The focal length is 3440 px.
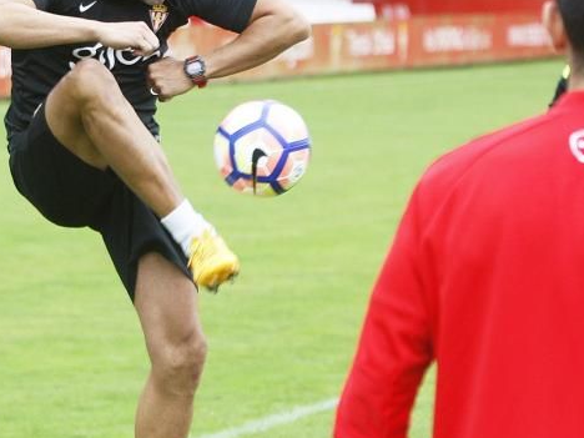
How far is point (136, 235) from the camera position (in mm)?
10459

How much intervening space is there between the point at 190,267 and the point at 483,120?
3330 centimetres

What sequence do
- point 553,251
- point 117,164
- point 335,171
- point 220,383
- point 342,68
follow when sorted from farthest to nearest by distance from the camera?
point 342,68, point 335,171, point 220,383, point 117,164, point 553,251

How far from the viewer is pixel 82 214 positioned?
1079 cm

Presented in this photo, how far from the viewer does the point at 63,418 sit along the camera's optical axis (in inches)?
590

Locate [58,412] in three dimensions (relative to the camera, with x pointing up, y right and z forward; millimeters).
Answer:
(-856, -1035, 15202)

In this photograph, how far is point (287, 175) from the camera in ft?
39.0

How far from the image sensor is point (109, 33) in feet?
33.0

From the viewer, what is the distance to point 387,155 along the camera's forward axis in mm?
35760

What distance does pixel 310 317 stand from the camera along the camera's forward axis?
1961 centimetres

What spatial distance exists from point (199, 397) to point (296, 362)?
1.61 meters

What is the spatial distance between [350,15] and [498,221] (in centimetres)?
6407

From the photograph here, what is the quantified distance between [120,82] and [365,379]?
608 centimetres

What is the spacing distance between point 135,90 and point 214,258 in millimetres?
1342

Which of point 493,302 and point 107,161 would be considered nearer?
point 493,302

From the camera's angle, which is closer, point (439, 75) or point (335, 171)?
point (335, 171)

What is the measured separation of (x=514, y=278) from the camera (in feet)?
15.3

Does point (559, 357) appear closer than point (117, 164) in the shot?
Yes

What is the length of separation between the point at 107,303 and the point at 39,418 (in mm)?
5453

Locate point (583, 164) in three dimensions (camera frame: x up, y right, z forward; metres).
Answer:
(0.07, 0.39, 4.61)

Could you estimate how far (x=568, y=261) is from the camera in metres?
4.60

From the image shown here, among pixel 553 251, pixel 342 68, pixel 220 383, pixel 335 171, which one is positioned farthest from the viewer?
pixel 342 68

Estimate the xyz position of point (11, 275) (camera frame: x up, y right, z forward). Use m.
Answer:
(-0.36, -1.81, 22.24)
